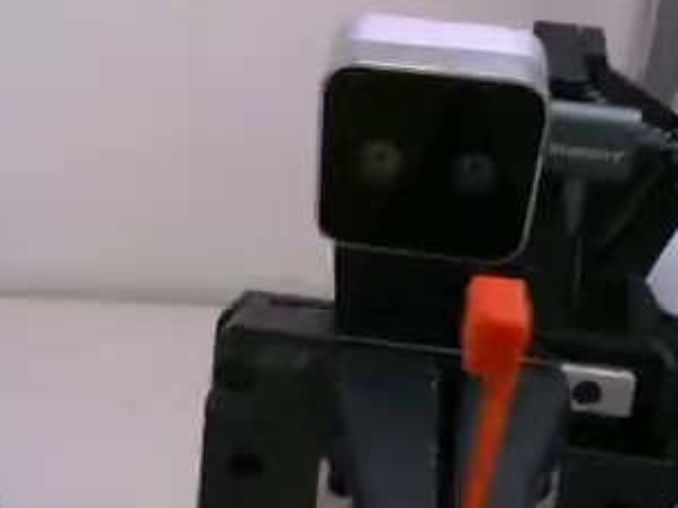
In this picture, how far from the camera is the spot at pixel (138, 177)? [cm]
94.8cm
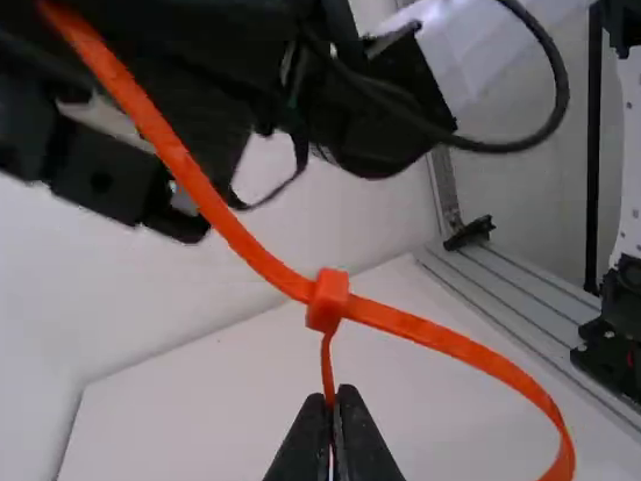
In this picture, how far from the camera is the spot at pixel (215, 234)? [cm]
85.1cm
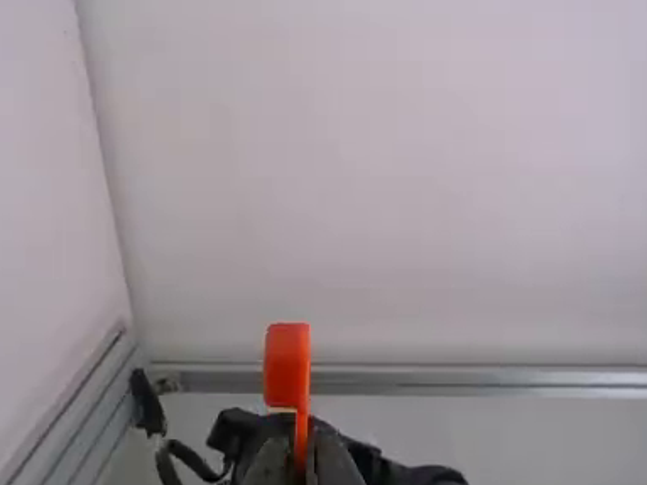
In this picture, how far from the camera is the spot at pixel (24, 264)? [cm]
72.2cm
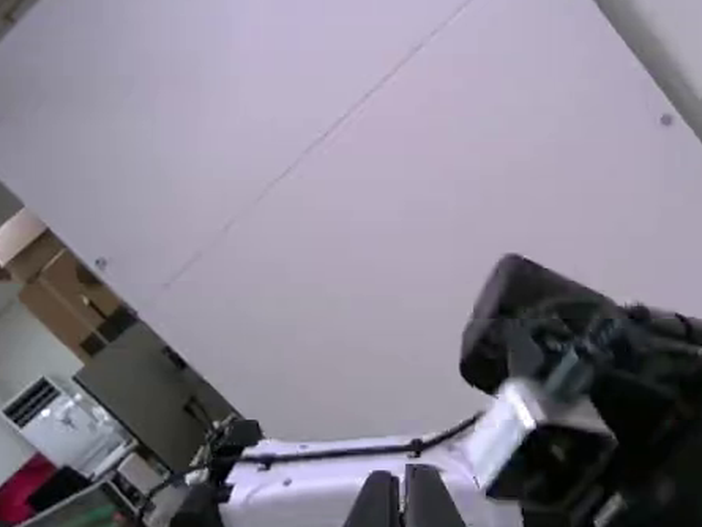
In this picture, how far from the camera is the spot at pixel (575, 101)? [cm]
83.2cm
